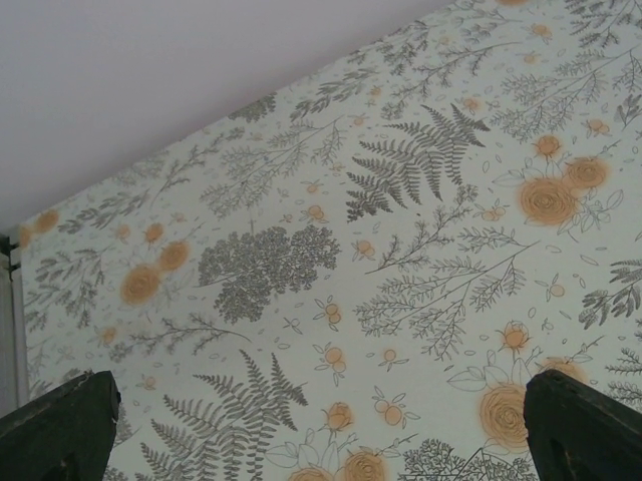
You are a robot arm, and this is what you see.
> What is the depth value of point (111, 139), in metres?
0.456 m
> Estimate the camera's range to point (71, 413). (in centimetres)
7.8 cm
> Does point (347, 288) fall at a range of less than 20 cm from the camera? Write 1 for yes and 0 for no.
0
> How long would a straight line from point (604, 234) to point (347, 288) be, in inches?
7.9 in
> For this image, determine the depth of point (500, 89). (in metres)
0.416 m
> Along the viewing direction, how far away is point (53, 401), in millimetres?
75 mm
